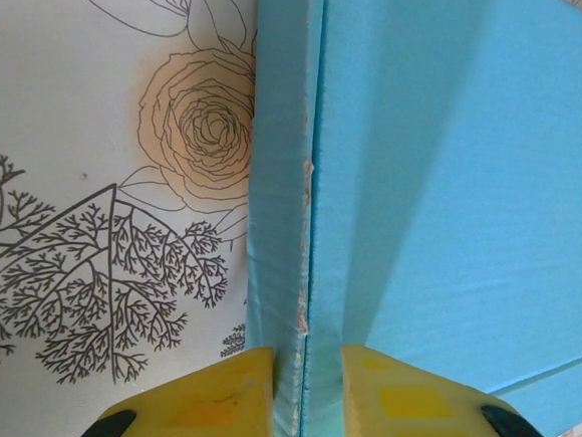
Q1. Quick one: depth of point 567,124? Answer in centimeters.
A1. 14.0 centimeters.

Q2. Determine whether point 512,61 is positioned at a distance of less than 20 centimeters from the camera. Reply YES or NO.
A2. YES.

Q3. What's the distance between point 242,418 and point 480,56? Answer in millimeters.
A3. 113 millimeters.

